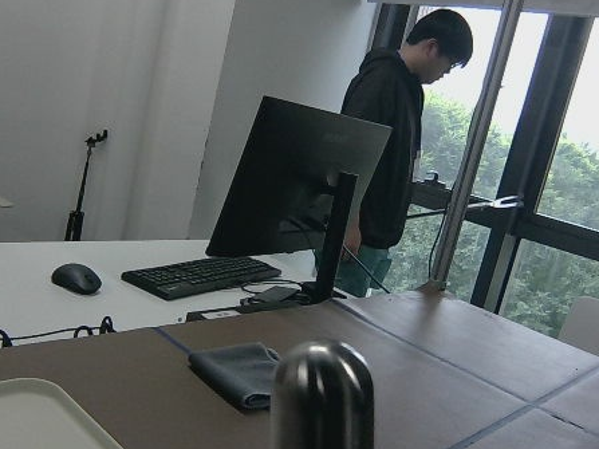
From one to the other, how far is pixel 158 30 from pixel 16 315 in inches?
74.06

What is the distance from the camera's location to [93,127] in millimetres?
2898

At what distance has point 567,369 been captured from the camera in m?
1.13

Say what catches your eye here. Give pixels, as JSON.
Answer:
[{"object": "person", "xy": [391, 157]}]

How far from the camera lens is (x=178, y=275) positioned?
1.41 meters

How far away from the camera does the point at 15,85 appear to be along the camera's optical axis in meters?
2.59

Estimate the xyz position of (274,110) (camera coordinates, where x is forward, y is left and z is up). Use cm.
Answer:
(112.1, 4.6, 20.5)

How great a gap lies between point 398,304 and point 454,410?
0.45m

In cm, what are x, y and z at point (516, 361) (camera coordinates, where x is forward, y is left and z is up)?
(110.4, -37.9, -23.9)

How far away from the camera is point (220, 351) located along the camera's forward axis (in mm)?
806

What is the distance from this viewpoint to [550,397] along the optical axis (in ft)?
3.18

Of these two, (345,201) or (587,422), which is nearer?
(587,422)

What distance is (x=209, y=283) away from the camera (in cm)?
143.2

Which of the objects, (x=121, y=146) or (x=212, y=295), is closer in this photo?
(x=212, y=295)

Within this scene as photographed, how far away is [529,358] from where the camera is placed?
1.14 metres

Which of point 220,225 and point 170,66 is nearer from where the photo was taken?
point 220,225

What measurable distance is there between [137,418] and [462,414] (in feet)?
1.43

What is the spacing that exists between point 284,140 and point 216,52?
1.42m
